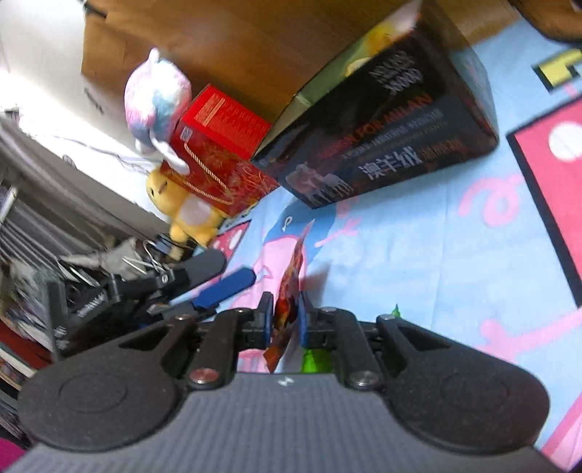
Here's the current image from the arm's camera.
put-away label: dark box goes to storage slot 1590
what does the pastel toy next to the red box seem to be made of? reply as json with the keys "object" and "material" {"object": "pastel toy", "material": "plush fabric"}
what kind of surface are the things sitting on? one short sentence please they're on a light blue surface with pink patterns and some red patches.
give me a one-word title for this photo gripper
Quick one: depth of the yellow plush toy at 189,211? Report lengths in millimetres. Answer in a sentence. The depth is 584 mm.
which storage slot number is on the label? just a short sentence the label says storage slot 1590.
